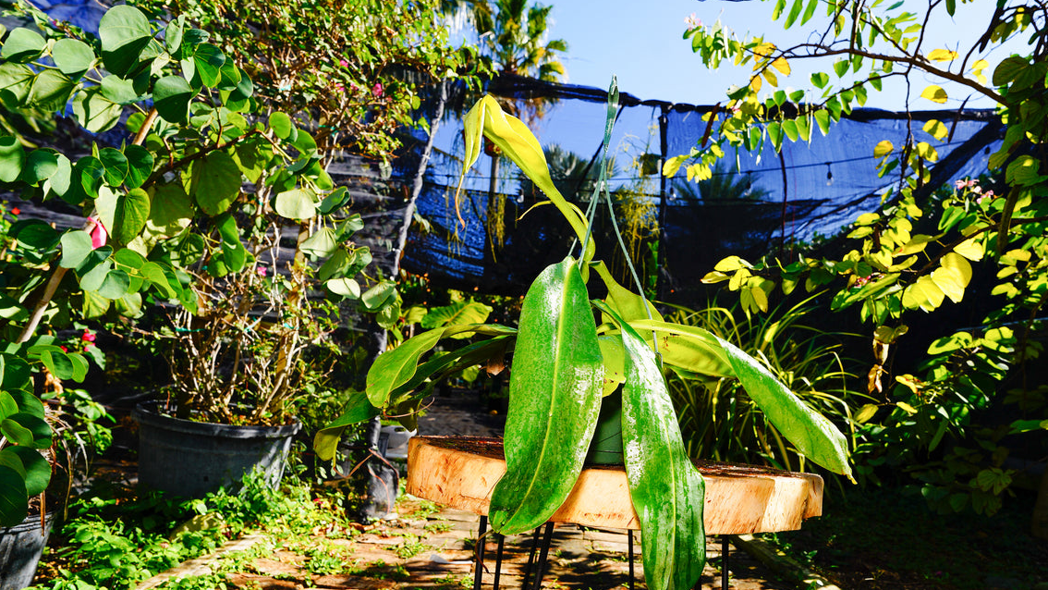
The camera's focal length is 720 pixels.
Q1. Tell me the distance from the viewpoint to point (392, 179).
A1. Around 2.54 meters

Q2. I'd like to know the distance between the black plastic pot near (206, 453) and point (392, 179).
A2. Around 1.17 meters

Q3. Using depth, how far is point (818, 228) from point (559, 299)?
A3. Around 2.28 meters

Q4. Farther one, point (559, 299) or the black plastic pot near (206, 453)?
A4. The black plastic pot near (206, 453)

